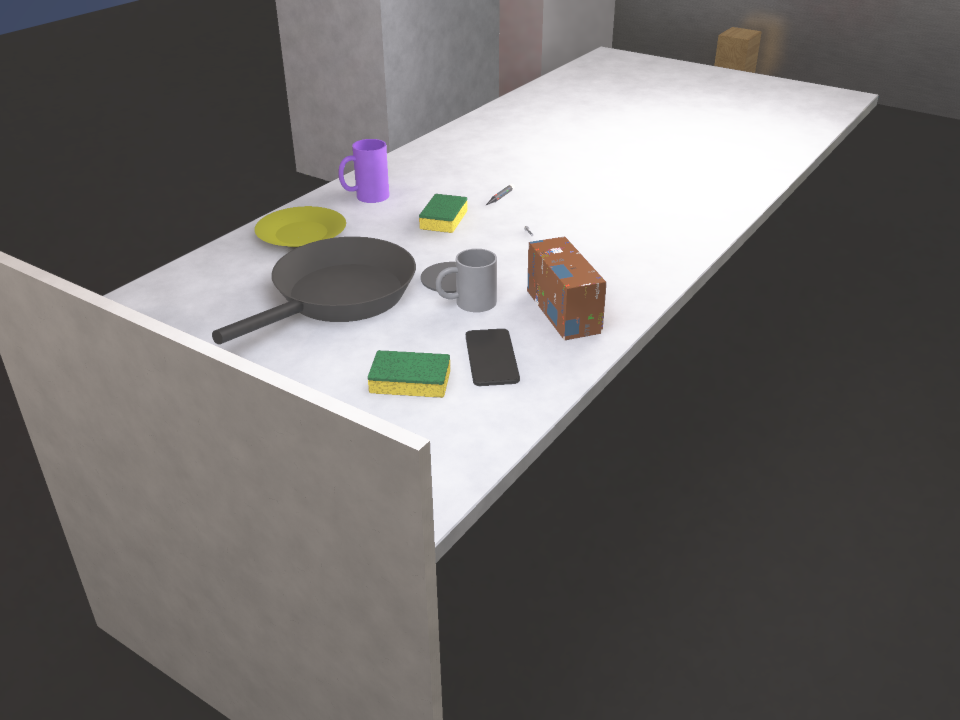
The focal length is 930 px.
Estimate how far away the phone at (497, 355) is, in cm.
142.6
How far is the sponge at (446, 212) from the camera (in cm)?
176.9
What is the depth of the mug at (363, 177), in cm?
187.5
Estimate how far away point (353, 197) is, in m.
1.892
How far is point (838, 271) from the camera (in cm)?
298.3
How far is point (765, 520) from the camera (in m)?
2.047
